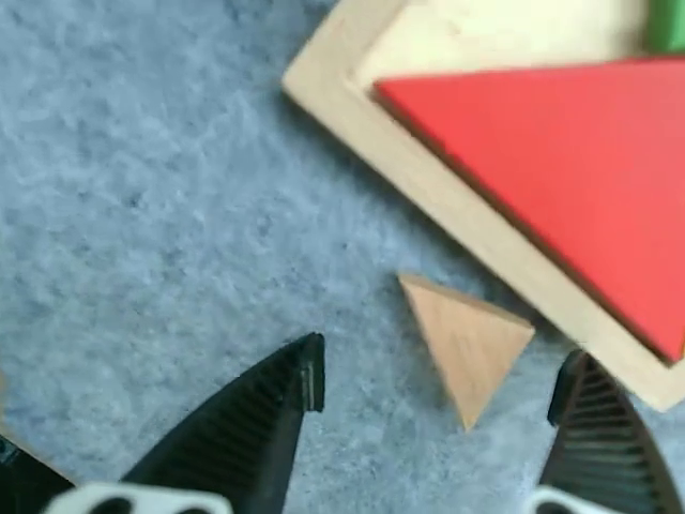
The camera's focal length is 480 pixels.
the small pale wooden triangle @ (466, 338) distance to camera	11 cm
the small pale wooden triangle @ (466, 338) distance from the point at (264, 458)	5 cm
estimated 3D distance, the point at (97, 197) to the point at (462, 375)	9 cm
estimated depth of the point at (265, 159)	11 cm
depth at the point at (264, 458)	9 cm
depth of the point at (97, 197)	11 cm
measured depth of the point at (556, 149)	10 cm
the point at (597, 164) depth	10 cm
